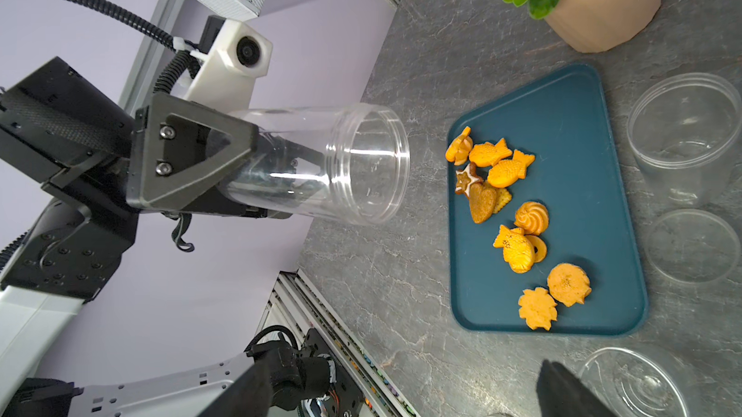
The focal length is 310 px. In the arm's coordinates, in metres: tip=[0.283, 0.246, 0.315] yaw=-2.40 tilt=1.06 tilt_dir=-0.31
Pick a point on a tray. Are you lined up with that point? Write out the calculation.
Tray: at (581, 152)
Spot straight below the gripper: (611, 359)
Gap right in the picture ≈ 0.015 m, after correcting for the viewing angle (in raw pixels, the point is left of the landing spot)
Gap up in the picture ≈ 0.212 m
Picture right, in the arm's axes = (cos(yaw), sin(yaw)) = (cos(-2.40), sin(-2.40)) = (-0.737, -0.675)
Picture up, in the arm's axes = (-sin(yaw), cos(yaw)) = (0.675, -0.737)
Move = gap right × picture right + gap up × picture up = 0.015 × (-0.737, -0.675) + 0.212 × (0.675, -0.737) = (0.132, -0.166) m
Target = tip + move = (0.283, 0.246) + (0.132, -0.166) = (0.415, 0.080) m
Length of the move = √(0.132² + (-0.166)²) = 0.212 m
Lined up (within 0.02 m)? 0.212 ≥ 0.02, so no
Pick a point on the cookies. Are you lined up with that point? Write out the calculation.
Cookies: at (518, 251)
Spot straight below the gripper: (611, 359)
Gap right in the picture ≈ -0.066 m
Gap up in the picture ≈ 0.107 m
Picture right, in the arm's axes = (cos(yaw), sin(yaw)) = (cos(-2.40), sin(-2.40)) = (-0.737, -0.675)
Picture up, in the arm's axes = (-sin(yaw), cos(yaw)) = (0.675, -0.737)
Move = gap right × picture right + gap up × picture up = -0.066 × (-0.737, -0.675) + 0.107 × (0.675, -0.737) = (0.121, -0.034) m
Target = tip + move = (0.283, 0.246) + (0.121, -0.034) = (0.404, 0.212) m
Length of the move = √(0.121² + (-0.034)²) = 0.126 m
Lined up (within 0.02 m)? 0.126 ≥ 0.02, so no
